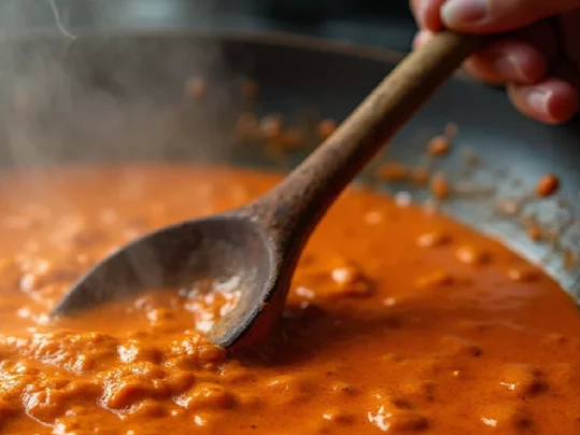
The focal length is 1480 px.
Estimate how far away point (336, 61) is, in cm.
47.4
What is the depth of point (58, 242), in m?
0.433
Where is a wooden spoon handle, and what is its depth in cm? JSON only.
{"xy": [366, 132], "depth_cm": 39.9}
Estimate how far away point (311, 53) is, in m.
0.477
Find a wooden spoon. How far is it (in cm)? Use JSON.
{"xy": [274, 214], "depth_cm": 39.1}
